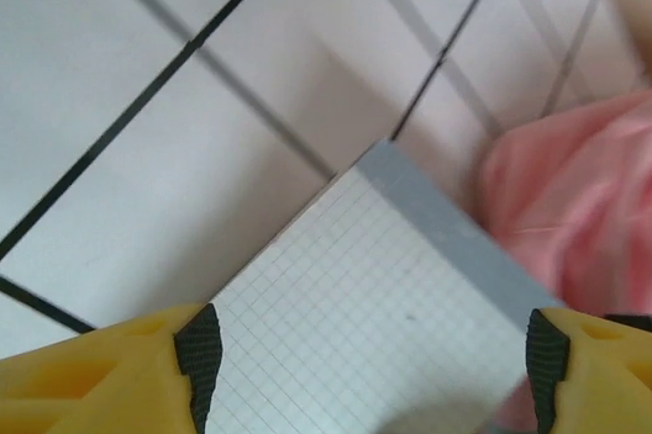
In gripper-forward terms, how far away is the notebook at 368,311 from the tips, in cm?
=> 5.8
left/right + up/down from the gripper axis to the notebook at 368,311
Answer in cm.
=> left by 0.1 / down by 5.2
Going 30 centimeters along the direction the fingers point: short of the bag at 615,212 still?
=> No
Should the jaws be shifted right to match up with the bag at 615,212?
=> Yes
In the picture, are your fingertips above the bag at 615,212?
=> No
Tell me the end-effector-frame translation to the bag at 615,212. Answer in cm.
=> right by 11.8 / down by 5.7 / forward by 12.9
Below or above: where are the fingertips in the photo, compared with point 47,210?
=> Below
